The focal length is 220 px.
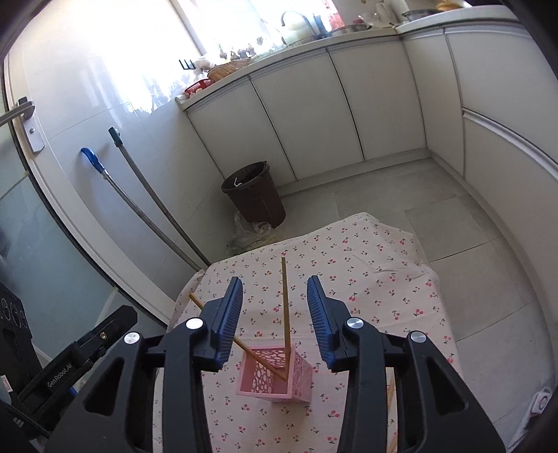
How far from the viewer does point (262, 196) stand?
98.4 centimetres

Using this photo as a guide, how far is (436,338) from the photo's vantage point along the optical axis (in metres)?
0.233

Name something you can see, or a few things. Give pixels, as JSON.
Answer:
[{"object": "chopsticks", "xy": [285, 307]}]

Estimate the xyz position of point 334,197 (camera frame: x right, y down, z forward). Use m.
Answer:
(0.313, -0.174, 1.094)

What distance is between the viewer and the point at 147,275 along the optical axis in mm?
606

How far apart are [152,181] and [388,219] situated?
96.8cm

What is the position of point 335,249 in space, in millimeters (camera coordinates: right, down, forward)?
(135, 42, 468)

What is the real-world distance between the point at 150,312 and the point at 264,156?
93.9cm

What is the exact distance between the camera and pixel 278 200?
3.523 ft

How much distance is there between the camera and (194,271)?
81.3cm

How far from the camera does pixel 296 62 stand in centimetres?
77.0

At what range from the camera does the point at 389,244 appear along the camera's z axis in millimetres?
417

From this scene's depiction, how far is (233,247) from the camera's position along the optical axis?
107.1cm

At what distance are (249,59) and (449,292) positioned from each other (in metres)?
1.426

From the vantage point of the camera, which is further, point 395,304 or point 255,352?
point 395,304

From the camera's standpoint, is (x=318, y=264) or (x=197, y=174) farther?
(x=197, y=174)

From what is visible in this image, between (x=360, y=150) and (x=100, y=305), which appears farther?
(x=360, y=150)

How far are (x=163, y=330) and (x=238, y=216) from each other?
70.2 centimetres
